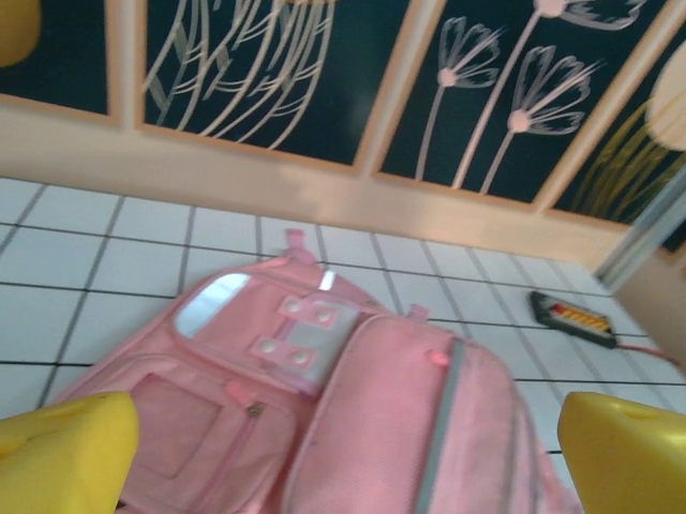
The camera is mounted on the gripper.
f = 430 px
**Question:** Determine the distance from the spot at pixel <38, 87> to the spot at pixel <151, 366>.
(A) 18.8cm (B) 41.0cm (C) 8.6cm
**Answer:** (B) 41.0cm

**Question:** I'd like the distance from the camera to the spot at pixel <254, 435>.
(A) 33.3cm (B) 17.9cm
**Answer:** (A) 33.3cm

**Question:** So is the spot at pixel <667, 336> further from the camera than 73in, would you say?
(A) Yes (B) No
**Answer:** (B) No

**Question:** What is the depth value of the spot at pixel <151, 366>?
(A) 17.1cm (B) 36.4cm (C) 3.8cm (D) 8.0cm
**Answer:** (B) 36.4cm

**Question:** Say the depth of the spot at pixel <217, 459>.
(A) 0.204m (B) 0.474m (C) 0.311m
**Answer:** (C) 0.311m

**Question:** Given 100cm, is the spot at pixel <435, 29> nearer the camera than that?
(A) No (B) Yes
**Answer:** (B) Yes

